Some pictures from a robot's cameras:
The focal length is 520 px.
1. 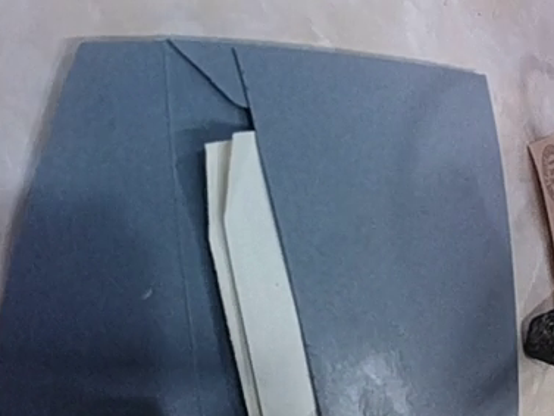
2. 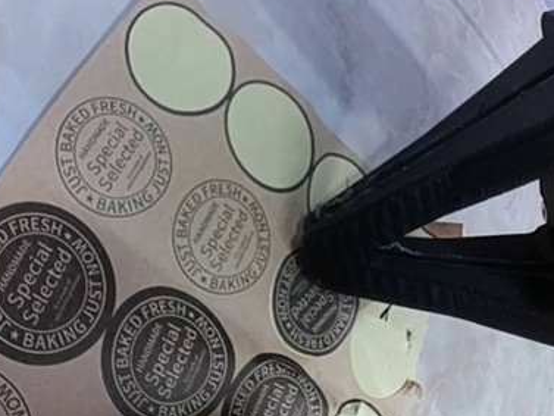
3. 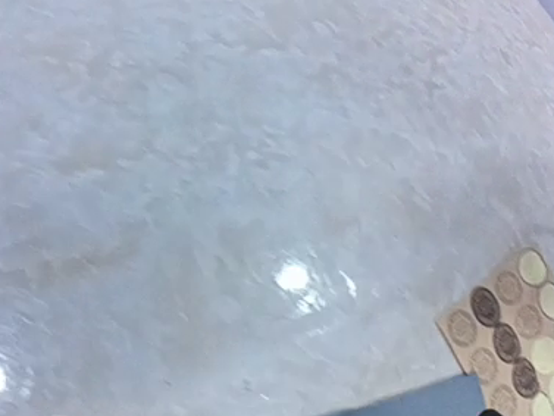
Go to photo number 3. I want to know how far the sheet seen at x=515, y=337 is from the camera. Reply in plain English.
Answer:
The range from the camera to the sheet seen at x=515, y=337 is 31.1 centimeters.
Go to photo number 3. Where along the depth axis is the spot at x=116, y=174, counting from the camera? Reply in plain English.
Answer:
The camera is separated from the spot at x=116, y=174 by 25.0 centimeters.
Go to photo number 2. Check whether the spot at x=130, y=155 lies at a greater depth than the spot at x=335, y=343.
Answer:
nope
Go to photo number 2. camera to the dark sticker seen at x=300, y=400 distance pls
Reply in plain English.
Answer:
Relative to the camera, the dark sticker seen at x=300, y=400 sits at a depth of 11.0 centimeters.
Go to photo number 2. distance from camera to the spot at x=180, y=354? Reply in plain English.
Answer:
The camera is separated from the spot at x=180, y=354 by 9.4 centimeters.
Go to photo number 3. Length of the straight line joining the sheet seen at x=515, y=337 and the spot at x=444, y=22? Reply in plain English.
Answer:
As the crow flies, the sheet seen at x=515, y=337 to the spot at x=444, y=22 is 28.5 centimeters.
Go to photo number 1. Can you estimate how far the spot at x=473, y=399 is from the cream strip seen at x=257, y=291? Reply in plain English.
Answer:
In the real scene, the cream strip seen at x=257, y=291 and the spot at x=473, y=399 are separated by 8.7 centimeters, point to point.
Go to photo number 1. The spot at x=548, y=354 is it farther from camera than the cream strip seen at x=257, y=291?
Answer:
yep
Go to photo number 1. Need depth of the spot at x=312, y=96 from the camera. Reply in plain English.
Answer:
The camera sees the spot at x=312, y=96 at a depth of 12.4 centimeters.
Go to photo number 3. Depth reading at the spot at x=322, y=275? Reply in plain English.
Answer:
Relative to the camera, the spot at x=322, y=275 sits at a depth of 27.4 centimeters.
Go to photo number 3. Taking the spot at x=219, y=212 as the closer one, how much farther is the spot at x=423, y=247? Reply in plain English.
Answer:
The depth offset of the spot at x=423, y=247 relative to the spot at x=219, y=212 is 4.6 centimeters.
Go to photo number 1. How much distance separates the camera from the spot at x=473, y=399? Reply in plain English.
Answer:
Measured from the camera, the spot at x=473, y=399 is 14.8 centimeters away.
